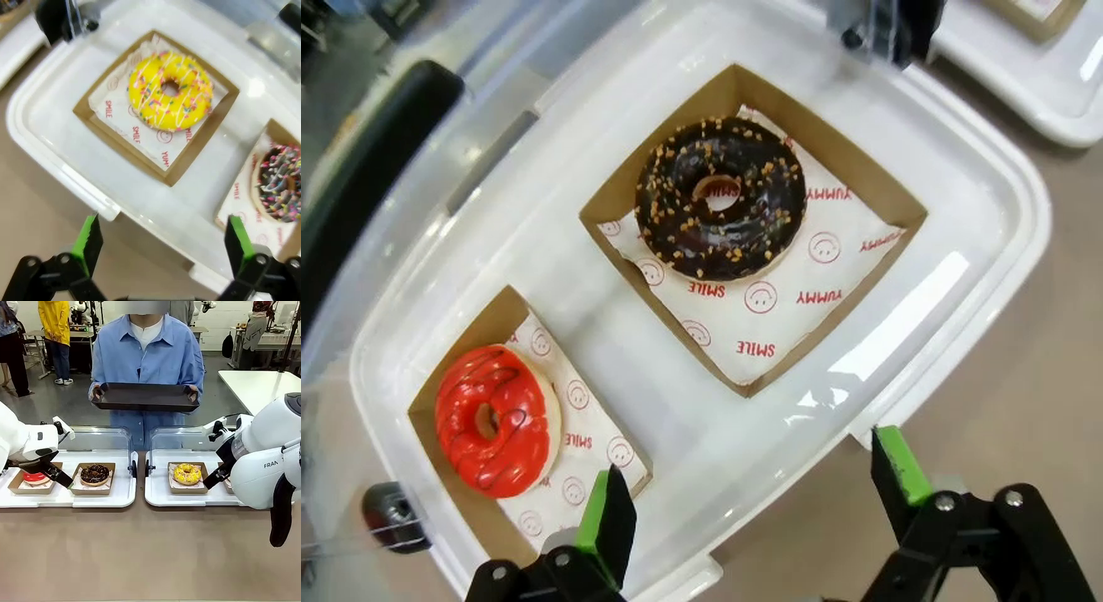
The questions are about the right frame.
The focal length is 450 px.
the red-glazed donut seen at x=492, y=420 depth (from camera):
25.5 cm
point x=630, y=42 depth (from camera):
28.7 cm
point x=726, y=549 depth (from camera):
23.3 cm
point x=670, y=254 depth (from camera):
23.0 cm
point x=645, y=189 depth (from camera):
23.4 cm
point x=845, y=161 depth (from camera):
23.7 cm
